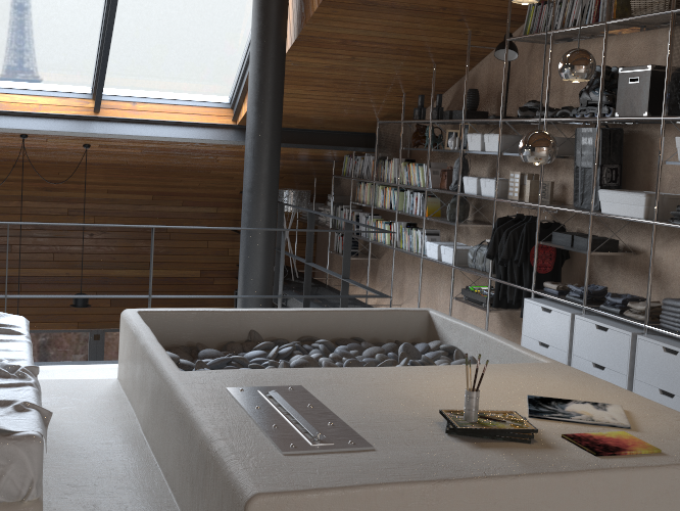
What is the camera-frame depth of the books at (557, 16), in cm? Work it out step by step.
Opposite edges: (560, 0), (554, 31)
True size across the view ≈ 22.7 cm
Size in the image = √((560 − 554)² + (31 − 0)²) = 32 px
Focal length ≈ 910 px
Distance from the camera = focal length × true size / size in the image = 910 × 22.7 / 32 = 645.5 cm
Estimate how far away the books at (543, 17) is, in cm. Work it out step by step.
Opposite edges: (542, 3), (543, 32)
True size across the view ≈ 20.4 cm
Size in the image = √((543 − 542)² + (32 − 3)²) = 29 px
Distance from the camera = focal length × true size / size in the image = 910 × 20.4 / 29 = 640.1 cm
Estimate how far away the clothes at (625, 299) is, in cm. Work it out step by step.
Opposite edges: (605, 295), (646, 298)
True size across the view ≈ 24.7 cm
Size in the image = √((646 − 605)² + (298 − 295)²) = 41 px
Distance from the camera = focal length × true size / size in the image = 910 × 24.7 / 41 = 548.2 cm
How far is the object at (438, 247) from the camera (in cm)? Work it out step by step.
Opposite edges: (424, 250), (467, 252)
True size across the view ≈ 35.4 cm
Size in the image = √((467 − 424)² + (252 − 250)²) = 43 px
Distance from the camera = focal length × true size / size in the image = 910 × 35.4 / 43 = 749.2 cm
